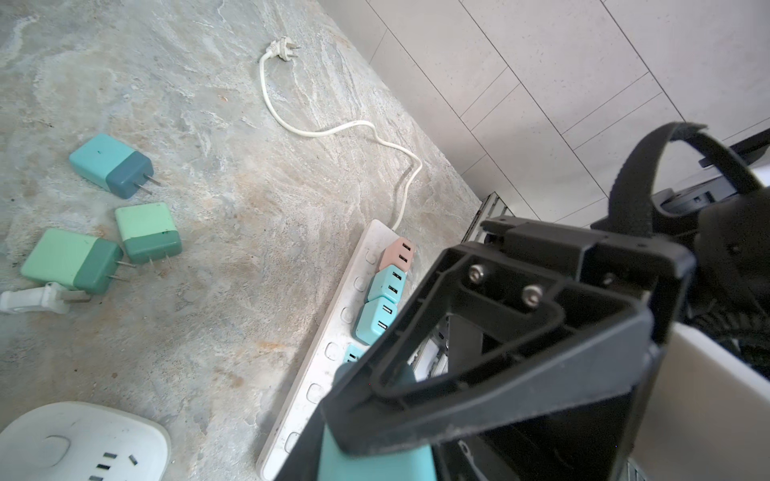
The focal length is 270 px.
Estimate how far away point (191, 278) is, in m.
0.278
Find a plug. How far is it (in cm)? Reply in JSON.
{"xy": [378, 313], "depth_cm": 28.6}
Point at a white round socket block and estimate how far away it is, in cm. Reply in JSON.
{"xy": [70, 441], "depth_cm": 18.2}
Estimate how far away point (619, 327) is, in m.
0.063
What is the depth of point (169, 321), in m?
0.257
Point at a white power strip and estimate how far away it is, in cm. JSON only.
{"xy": [333, 339], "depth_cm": 29.9}
